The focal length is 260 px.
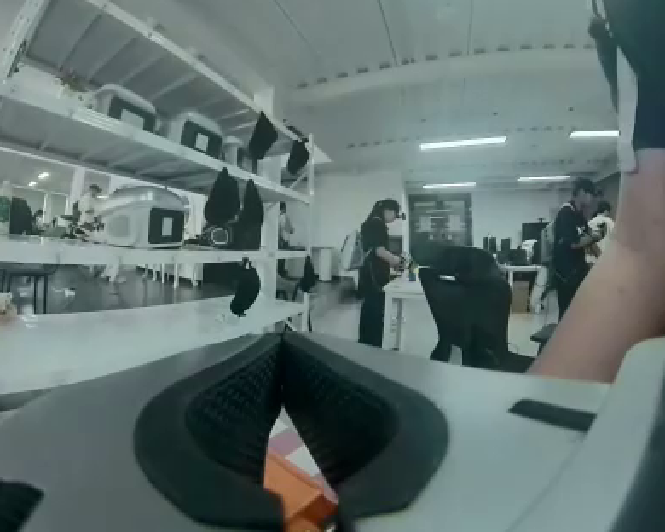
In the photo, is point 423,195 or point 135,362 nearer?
point 135,362

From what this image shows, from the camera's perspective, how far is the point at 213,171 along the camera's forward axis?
103.7 centimetres

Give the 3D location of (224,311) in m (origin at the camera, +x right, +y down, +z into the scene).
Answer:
(-0.666, 0.305, 1.544)

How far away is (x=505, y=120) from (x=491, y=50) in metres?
1.662

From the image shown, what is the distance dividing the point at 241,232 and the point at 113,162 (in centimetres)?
77.3

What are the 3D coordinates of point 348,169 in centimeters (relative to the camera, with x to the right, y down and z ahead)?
(39.1, -200.2, 521.2)

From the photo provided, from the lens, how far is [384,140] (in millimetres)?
4057

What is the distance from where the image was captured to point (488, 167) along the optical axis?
17.137 ft

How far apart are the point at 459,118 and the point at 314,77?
7.187ft

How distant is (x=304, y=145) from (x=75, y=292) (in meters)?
3.163

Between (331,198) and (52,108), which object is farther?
(331,198)

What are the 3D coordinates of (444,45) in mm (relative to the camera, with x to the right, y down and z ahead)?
(1140, -1909, 1798)

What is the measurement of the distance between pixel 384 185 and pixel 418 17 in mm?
3701

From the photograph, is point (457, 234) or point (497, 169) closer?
point (497, 169)

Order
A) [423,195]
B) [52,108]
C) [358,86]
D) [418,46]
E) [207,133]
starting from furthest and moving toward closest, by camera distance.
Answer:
1. [423,195]
2. [358,86]
3. [418,46]
4. [207,133]
5. [52,108]

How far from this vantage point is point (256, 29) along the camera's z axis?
1.504m

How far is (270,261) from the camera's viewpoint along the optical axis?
2.387 meters

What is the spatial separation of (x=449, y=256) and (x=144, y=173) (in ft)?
5.342

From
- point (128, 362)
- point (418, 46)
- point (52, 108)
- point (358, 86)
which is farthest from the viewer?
point (358, 86)

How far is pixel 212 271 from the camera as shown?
13.164 ft

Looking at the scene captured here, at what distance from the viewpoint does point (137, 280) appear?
351.1 centimetres

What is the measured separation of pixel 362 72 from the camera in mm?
2232

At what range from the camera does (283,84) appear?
2309mm
